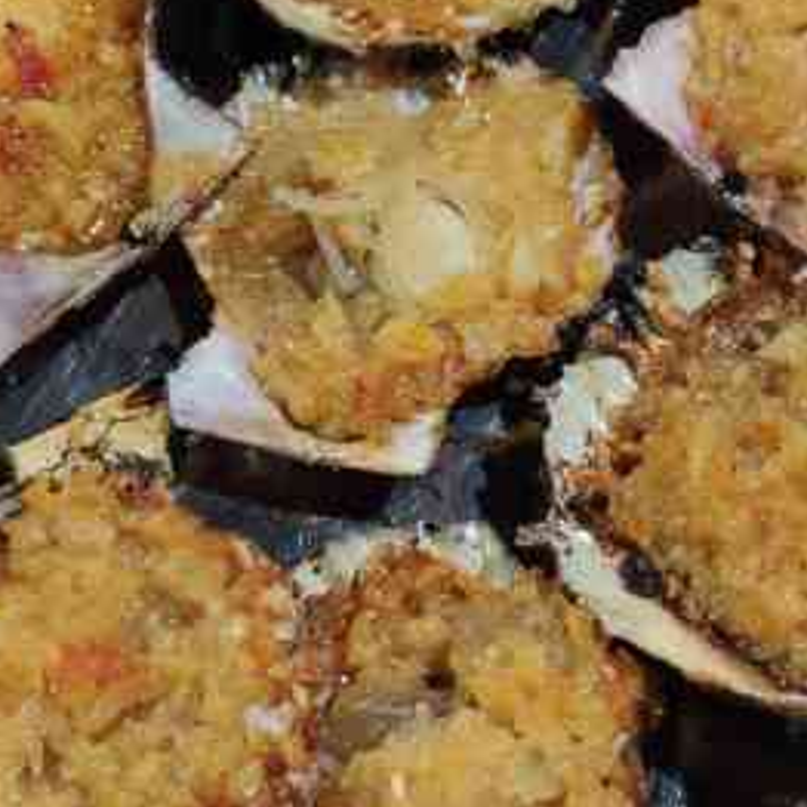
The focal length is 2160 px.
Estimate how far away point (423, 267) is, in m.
0.324
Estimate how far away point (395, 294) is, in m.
0.324
